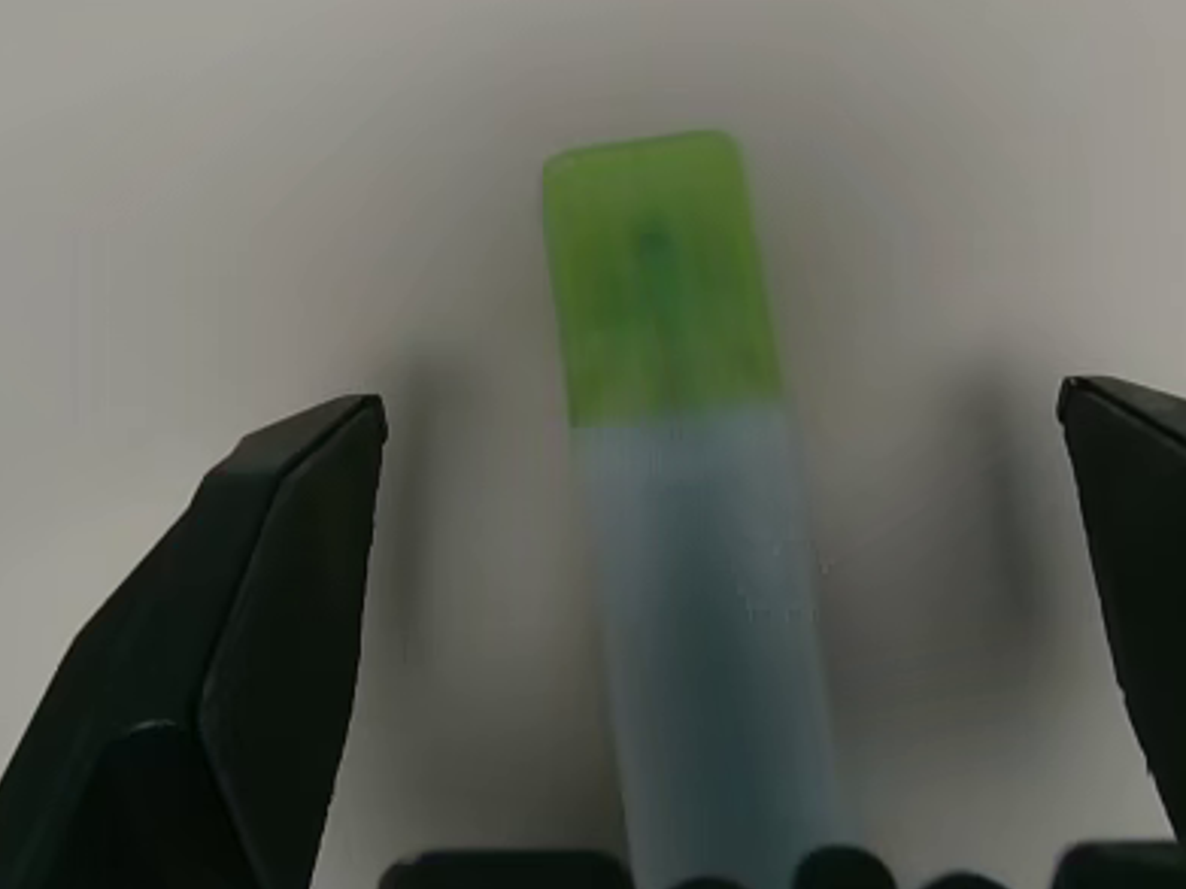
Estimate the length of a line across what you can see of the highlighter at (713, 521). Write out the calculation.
True span ≈ 2.6 cm
Endpoints: (588, 539), (804, 509)
Span in pixels = √((804 − 588)² + (539 − 509)²) = 218 px
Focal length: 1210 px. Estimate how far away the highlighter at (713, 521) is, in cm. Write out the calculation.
Distance = focal length × true span / span in pixels = 1210 × 2.6 / 218 = 14.4 cm
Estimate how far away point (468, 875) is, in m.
0.064
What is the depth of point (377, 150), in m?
0.160
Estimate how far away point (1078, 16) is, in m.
0.156
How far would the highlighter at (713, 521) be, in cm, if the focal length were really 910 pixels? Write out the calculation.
Distance = focal length × true span / span in pixels = 910 × 2.6 / 218 = 10.9 cm
